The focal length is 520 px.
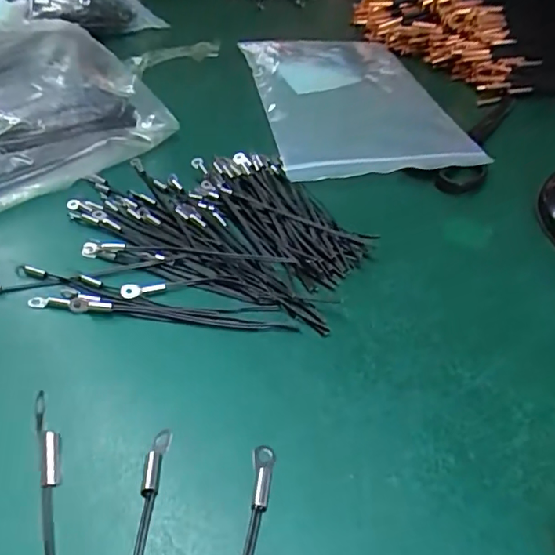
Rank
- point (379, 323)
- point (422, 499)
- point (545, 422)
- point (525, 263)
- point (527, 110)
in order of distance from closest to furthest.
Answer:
point (422, 499) < point (545, 422) < point (379, 323) < point (525, 263) < point (527, 110)

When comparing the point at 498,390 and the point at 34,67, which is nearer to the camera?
the point at 498,390

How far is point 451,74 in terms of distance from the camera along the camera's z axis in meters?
0.509

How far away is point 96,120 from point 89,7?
0.213 meters

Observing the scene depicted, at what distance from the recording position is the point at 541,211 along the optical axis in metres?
0.383

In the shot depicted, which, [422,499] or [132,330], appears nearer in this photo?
[422,499]

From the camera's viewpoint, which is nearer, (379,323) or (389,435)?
(389,435)

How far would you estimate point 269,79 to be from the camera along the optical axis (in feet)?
1.582

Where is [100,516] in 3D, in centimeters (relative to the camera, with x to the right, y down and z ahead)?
(-7.3, 9.8, 21.5)

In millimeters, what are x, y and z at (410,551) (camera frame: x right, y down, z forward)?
(54, 112, 213)

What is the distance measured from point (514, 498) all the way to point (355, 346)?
0.330ft

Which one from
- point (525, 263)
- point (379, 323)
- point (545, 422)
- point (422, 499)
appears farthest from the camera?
point (525, 263)

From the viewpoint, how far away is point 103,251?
1.035 feet

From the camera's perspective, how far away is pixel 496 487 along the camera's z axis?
0.233 meters

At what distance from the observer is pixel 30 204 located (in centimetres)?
34.8

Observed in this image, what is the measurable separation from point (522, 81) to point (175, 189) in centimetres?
34.2

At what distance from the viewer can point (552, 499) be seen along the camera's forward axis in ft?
0.751

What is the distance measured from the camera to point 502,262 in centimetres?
34.0

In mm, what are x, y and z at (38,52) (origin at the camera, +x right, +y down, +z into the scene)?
(-173, -163, 378)

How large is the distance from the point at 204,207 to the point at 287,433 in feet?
0.556

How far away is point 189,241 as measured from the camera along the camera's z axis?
325 millimetres

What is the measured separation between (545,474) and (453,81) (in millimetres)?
391

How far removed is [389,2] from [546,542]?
0.518m
